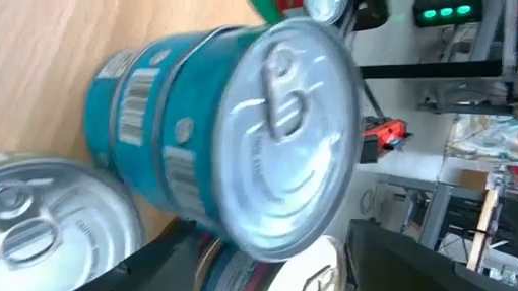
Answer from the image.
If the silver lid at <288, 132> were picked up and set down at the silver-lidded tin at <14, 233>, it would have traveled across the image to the left.
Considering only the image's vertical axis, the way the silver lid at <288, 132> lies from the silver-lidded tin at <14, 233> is up.
